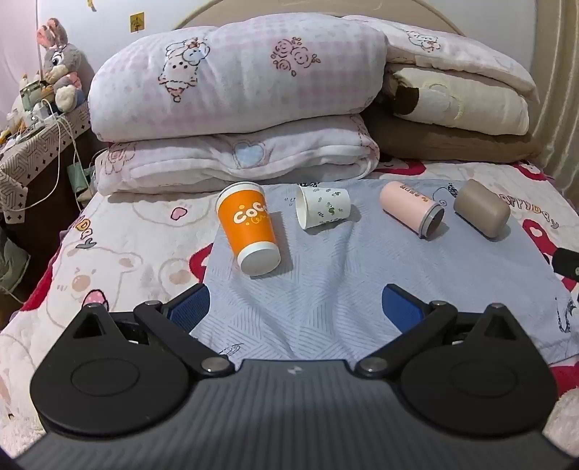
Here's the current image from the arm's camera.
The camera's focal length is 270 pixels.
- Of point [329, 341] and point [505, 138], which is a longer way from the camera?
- point [505, 138]
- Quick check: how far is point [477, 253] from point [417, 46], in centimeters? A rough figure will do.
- 49 cm
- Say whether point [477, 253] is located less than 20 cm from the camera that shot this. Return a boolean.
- false
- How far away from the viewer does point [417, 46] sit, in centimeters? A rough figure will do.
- 50 cm
